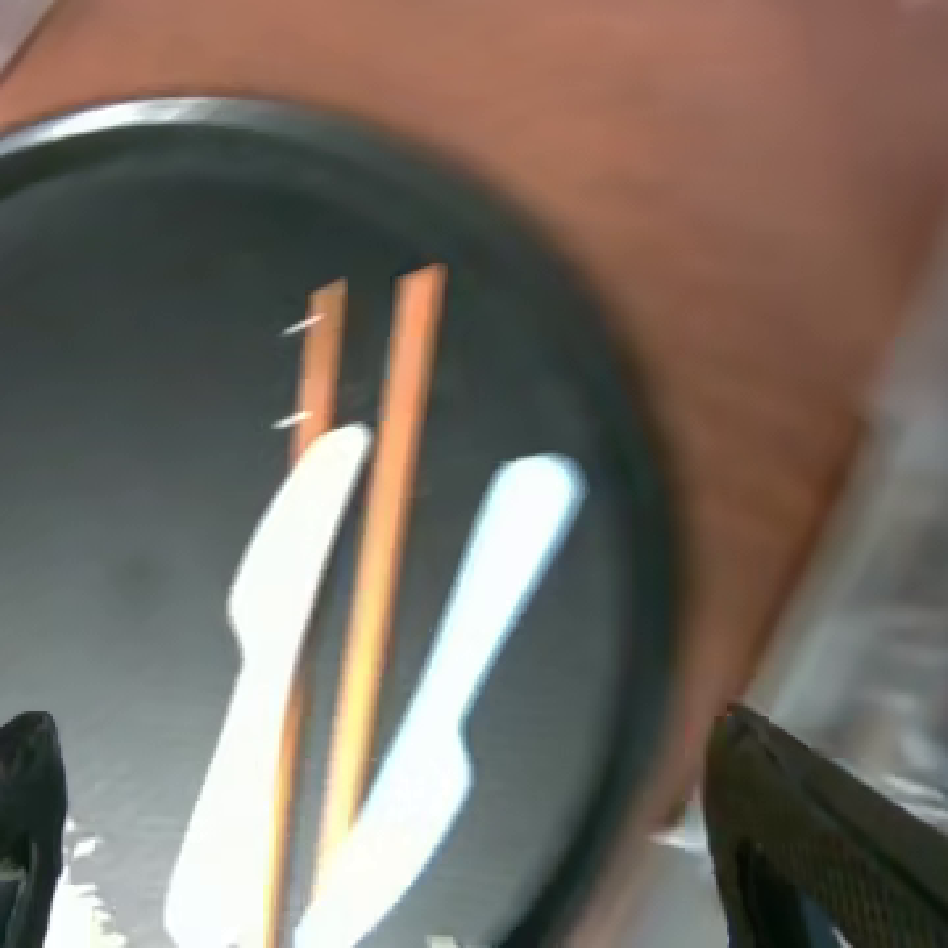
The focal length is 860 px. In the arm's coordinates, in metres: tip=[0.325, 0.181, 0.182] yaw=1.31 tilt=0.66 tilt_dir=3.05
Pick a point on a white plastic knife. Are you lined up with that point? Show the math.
White plastic knife: pixel (211, 909)
Where the gripper would land, going straight down: (459, 705)
Gap right in the picture ≈ -0.080 m
Gap up in the picture ≈ -0.065 m
Picture right, in the arm's axes = (cos(yaw), sin(yaw)) = (cos(1.31), sin(1.31)) = (0.258, 0.966)
Picture up, in the arm's axes = (-sin(yaw), cos(yaw)) = (-0.966, 0.258)
Move = gap right * picture right + gap up * picture up = -0.080 * (0.258, 0.966) + (-0.065) * (-0.966, 0.258) = (0.042, -0.094) m
Goal = tip + move = (0.325, 0.181) + (0.042, -0.094) = (0.367, 0.087) m
Distance to move = sqrt(0.042^2 + (-0.094)^2) = 0.103 m
Lined up (within 0.02 m)? 0.103 >= 0.02, so no
